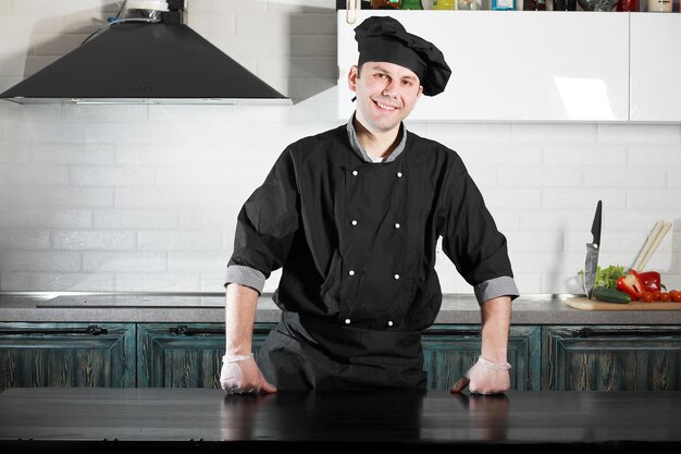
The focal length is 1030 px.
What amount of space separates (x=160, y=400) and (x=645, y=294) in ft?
8.42

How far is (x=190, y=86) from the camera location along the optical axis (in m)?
4.09

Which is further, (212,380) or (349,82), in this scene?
(212,380)

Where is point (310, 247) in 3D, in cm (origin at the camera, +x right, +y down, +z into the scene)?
(-8, 6, 287)

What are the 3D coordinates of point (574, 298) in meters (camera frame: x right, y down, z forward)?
(1.01, 0.31, 4.44)

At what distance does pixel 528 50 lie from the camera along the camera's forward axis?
4289 millimetres

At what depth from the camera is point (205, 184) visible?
4.68 m

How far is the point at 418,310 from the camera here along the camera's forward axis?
2.91 m

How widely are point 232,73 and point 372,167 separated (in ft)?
4.57

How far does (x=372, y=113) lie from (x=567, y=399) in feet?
3.08

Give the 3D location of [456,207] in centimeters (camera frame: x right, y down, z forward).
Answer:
(33, -6, 294)

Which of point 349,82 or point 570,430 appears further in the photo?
point 349,82

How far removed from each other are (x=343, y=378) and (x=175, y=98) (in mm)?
1670

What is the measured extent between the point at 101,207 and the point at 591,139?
7.39 ft

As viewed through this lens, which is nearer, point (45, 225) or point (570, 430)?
point (570, 430)

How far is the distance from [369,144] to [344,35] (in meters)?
1.43

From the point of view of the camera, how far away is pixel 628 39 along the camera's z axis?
4.30m

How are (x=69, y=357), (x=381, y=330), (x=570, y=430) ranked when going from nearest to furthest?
1. (x=570, y=430)
2. (x=381, y=330)
3. (x=69, y=357)

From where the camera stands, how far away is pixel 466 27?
4.28 meters

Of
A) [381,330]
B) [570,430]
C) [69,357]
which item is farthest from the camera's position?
[69,357]

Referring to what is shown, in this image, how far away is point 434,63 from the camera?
2898 mm

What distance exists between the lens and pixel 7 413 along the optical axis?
2252mm

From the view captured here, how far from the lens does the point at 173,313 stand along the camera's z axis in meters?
4.06
